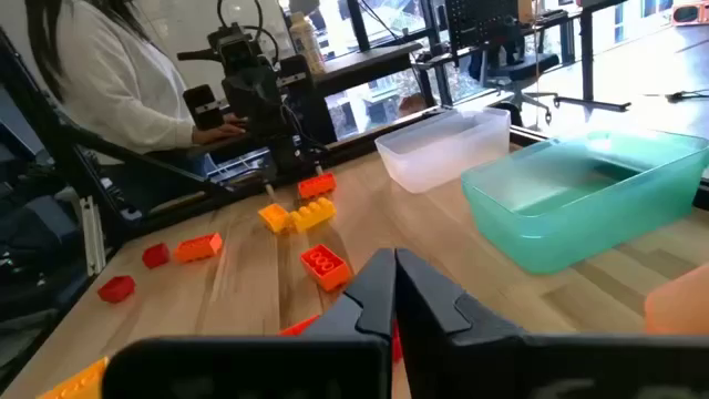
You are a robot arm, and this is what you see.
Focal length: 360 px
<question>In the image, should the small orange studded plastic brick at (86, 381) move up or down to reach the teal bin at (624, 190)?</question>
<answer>up</answer>
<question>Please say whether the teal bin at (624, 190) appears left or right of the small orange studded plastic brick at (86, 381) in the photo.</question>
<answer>right</answer>
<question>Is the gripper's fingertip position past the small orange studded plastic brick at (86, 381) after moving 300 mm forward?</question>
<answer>yes</answer>
